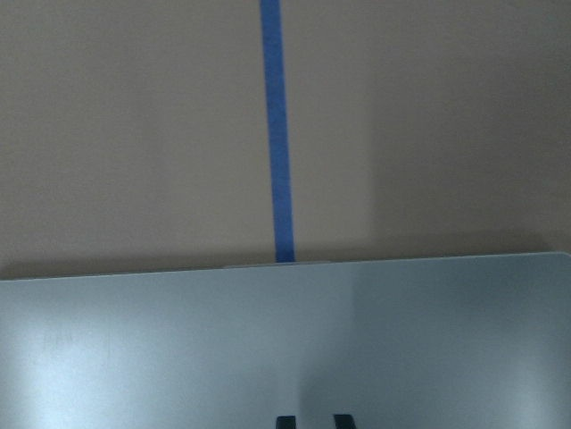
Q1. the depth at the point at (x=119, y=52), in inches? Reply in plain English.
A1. The point at (x=119, y=52) sits 7.9 inches from the camera.

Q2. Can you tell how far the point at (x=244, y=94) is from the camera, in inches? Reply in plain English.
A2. The camera is separated from the point at (x=244, y=94) by 8.1 inches.

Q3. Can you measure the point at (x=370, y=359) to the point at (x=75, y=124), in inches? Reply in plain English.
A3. Between the point at (x=370, y=359) and the point at (x=75, y=124), the distance is 7.5 inches.

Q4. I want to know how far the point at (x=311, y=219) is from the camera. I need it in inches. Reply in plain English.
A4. The camera is separated from the point at (x=311, y=219) by 8.4 inches.

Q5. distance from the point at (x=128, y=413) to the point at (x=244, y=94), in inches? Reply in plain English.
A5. Going straight from the point at (x=128, y=413) to the point at (x=244, y=94) covers 6.8 inches.

